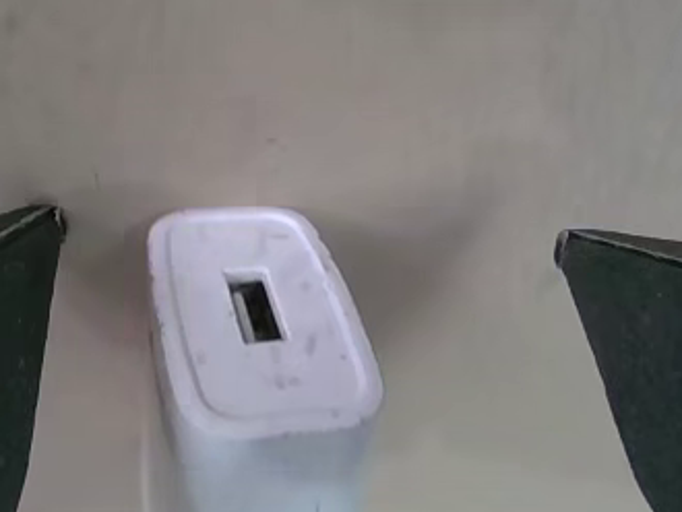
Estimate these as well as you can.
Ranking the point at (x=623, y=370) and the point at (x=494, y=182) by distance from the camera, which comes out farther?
point at (x=494, y=182)

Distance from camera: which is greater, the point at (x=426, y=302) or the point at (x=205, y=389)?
point at (x=426, y=302)

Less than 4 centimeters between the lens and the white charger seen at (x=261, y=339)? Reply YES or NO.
NO

